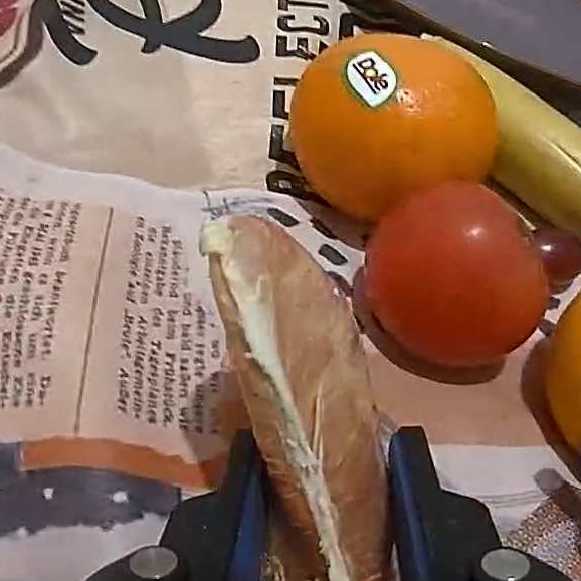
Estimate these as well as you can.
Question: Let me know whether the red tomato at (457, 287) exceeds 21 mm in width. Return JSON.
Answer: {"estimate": true}

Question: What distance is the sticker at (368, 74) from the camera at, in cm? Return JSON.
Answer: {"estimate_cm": 16.6}

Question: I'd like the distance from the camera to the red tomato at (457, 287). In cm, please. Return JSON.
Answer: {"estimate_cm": 14.7}

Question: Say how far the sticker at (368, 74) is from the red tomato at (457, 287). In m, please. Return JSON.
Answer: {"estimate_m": 0.066}

